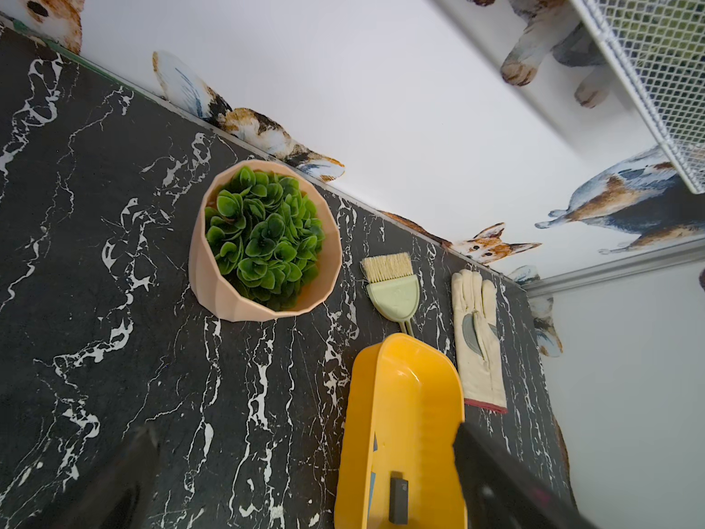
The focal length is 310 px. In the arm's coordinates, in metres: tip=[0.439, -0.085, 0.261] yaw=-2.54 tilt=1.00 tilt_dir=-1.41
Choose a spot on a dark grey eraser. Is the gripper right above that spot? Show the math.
Dark grey eraser: at (398, 499)
Where the gripper would land: (164, 417)
Offset right in the image ≈ 0.278 m
Offset up in the image ≈ -0.093 m
Image right, in the arm's axes = (cos(yaw), sin(yaw)) = (cos(-2.54), sin(-2.54)) = (-0.824, -0.566)
Image up, in the arm's axes = (-sin(yaw), cos(yaw)) = (0.566, -0.824)
Move = offset right × image right + offset up × image up = 0.278 × (-0.824, -0.566) + (-0.093) × (0.566, -0.824) = (-0.282, -0.081) m
New position = tip + move = (0.439, -0.085) + (-0.282, -0.081) = (0.157, -0.166) m
Length of the move = √((-0.282)² + (-0.081)²) = 0.293 m
Lined up (within 0.02 m)? 0.293 ≥ 0.02, so no
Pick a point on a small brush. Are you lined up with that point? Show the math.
Small brush: at (393, 289)
Where the gripper would land: (164, 417)
Offset right in the image ≈ 0.312 m
Offset up in the image ≈ 0.169 m
Image right, in the arm's axes = (cos(yaw), sin(yaw)) = (cos(-2.54), sin(-2.54)) = (-0.824, -0.566)
Image up, in the arm's axes = (-sin(yaw), cos(yaw)) = (0.566, -0.824)
Move = offset right × image right + offset up × image up = 0.312 × (-0.824, -0.566) + 0.169 × (0.566, -0.824) = (-0.161, -0.316) m
New position = tip + move = (0.439, -0.085) + (-0.161, -0.316) = (0.278, -0.401) m
Length of the move = √((-0.161)² + (-0.316)²) = 0.355 m
Lined up (within 0.02 m)? 0.355 ≥ 0.02, so no
